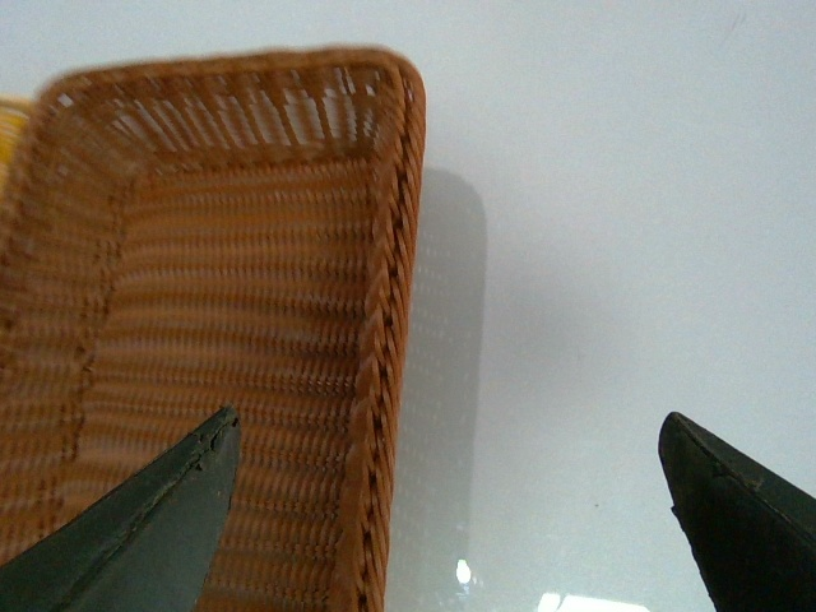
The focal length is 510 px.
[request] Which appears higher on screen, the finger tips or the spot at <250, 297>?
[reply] The spot at <250, 297>
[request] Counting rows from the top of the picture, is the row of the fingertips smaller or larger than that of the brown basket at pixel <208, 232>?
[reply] Larger
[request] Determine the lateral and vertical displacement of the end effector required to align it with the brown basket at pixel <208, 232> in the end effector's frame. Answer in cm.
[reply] Left by 13.9 centimetres, down by 5.0 centimetres
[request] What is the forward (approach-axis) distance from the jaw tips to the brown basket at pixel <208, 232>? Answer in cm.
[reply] 23.5 centimetres
